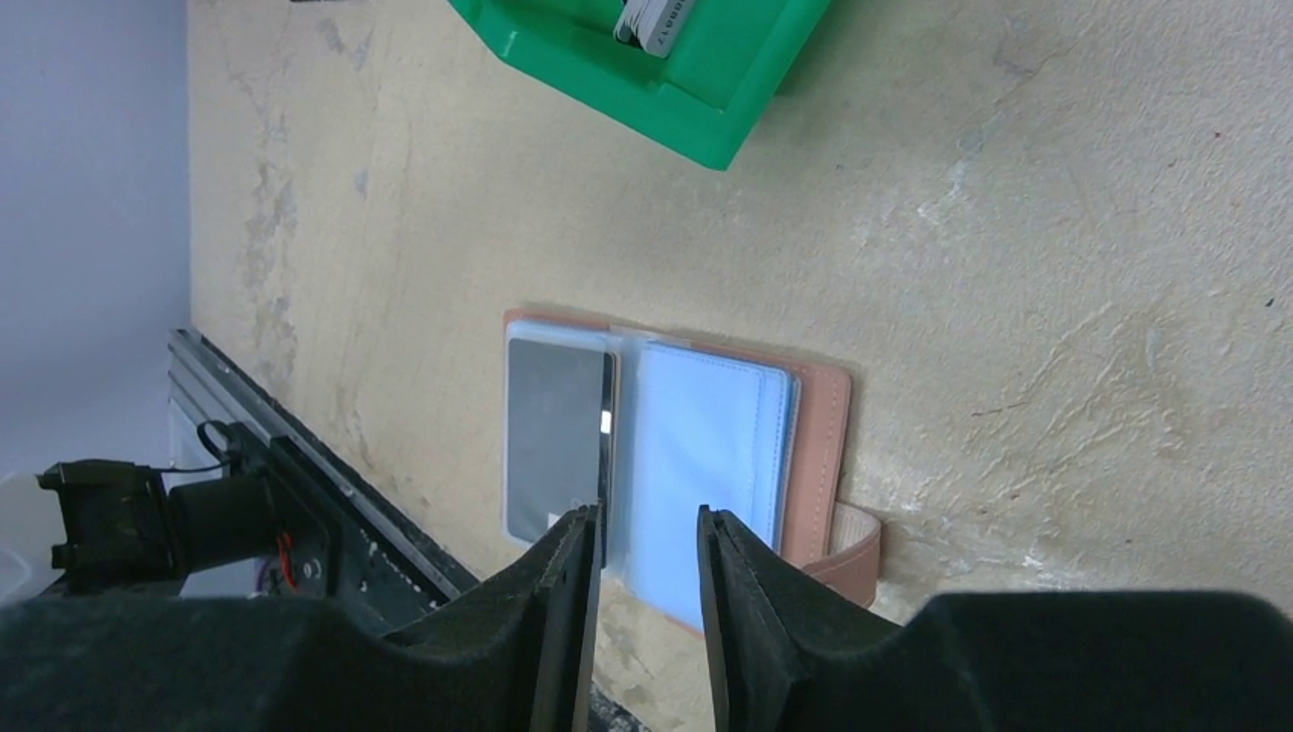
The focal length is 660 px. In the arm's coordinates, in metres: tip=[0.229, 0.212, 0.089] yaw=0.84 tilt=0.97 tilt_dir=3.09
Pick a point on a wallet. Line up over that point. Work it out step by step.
Wallet: pixel (828, 532)
Where the gripper would land: (815, 440)
Offset right in the picture: about 0.005 m
Offset up in the picture: about -0.029 m
Picture right, in the arm's axes = (cos(yaw), sin(yaw)) = (cos(0.84), sin(0.84)) = (0.667, 0.745)
Picture up, in the arm's axes = (-sin(yaw), cos(yaw)) = (-0.745, 0.667)
Move = offset right * picture right + offset up * picture up = 0.005 * (0.667, 0.745) + (-0.029) * (-0.745, 0.667) = (0.025, -0.016) m
Target = tip + move = (0.229, 0.212) + (0.025, -0.016) = (0.254, 0.196) m
Distance to move = sqrt(0.025^2 + (-0.016)^2) = 0.030 m
Lined up already (within 0.02 m)? 0.030 >= 0.02, so no
